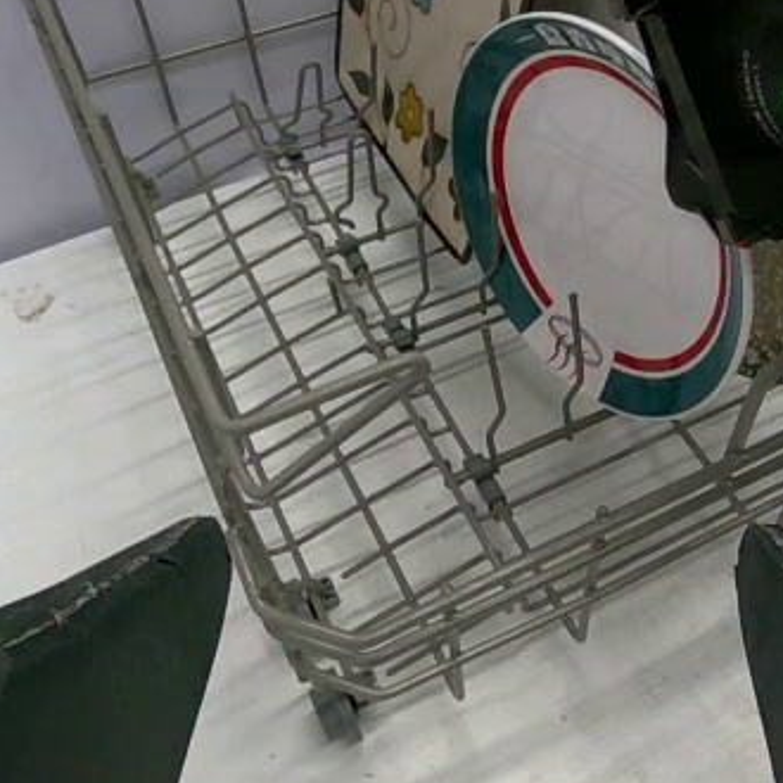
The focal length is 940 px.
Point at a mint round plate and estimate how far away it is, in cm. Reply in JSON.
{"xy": [601, 269], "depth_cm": 45.3}
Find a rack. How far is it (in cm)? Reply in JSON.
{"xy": [430, 506], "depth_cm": 50.8}
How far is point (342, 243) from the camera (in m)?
0.575
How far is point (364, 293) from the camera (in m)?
0.573
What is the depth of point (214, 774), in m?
0.432
